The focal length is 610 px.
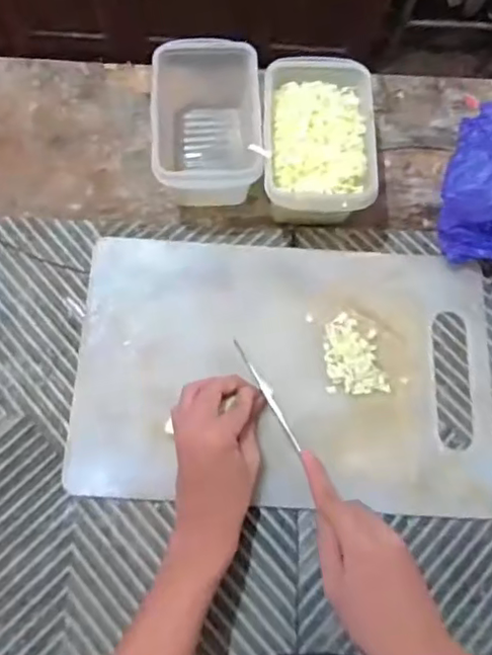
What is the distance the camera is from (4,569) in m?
0.559

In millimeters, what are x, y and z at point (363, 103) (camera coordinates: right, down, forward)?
(117, -222, 582)

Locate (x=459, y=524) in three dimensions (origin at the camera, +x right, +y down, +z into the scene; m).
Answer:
(0.193, 0.176, 0.580)

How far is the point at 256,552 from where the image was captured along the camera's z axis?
56.9 centimetres

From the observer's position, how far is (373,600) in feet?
1.546

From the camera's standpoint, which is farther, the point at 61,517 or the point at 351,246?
the point at 351,246

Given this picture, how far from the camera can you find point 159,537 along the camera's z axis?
568 millimetres

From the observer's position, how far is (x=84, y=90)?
670 millimetres

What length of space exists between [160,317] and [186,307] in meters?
0.028

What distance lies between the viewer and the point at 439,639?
46.1cm

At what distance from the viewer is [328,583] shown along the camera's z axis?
1.652 feet

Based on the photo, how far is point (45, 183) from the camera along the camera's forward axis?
0.648 metres

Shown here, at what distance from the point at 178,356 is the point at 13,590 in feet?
0.809

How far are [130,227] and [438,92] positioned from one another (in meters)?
0.387

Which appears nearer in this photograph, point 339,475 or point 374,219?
point 339,475

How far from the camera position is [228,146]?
670mm

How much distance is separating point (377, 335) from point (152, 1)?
3.793ft

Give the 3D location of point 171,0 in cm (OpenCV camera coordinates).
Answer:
(-17.7, -78.0, 136.0)

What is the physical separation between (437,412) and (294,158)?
282 mm

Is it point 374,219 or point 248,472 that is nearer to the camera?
point 248,472

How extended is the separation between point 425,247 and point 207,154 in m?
0.261
